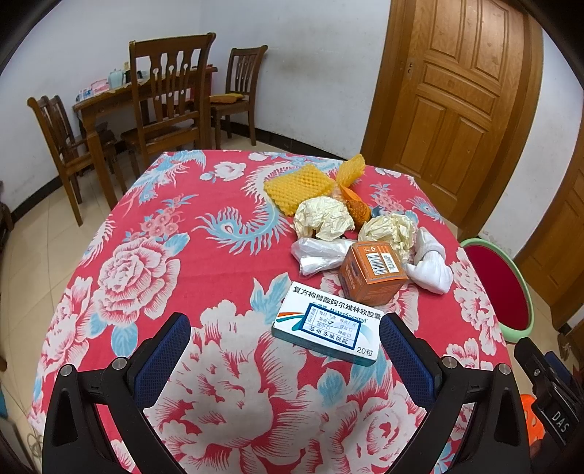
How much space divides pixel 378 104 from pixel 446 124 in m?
0.496

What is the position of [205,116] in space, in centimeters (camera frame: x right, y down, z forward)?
(-50.3, -82.5, 115.8)

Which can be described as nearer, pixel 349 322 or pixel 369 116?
pixel 349 322

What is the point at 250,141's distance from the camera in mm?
1911

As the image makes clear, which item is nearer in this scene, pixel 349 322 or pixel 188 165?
pixel 349 322

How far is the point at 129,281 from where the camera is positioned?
200 mm

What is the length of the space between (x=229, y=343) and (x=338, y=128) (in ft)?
5.310

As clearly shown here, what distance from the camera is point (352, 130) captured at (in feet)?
4.483

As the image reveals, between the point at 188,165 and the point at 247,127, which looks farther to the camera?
the point at 247,127

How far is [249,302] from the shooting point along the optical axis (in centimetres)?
20.6

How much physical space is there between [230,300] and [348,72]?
5.186ft

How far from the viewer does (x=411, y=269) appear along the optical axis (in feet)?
0.729

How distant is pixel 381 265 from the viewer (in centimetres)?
18.3

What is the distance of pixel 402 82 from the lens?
1.065 m

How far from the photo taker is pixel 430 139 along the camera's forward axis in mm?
1180

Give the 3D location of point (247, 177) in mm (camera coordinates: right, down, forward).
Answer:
(-66, -122, 363)

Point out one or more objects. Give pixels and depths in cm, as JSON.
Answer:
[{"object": "white medicine box", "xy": [327, 323], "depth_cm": 17.6}]

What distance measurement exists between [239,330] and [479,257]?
0.524 metres
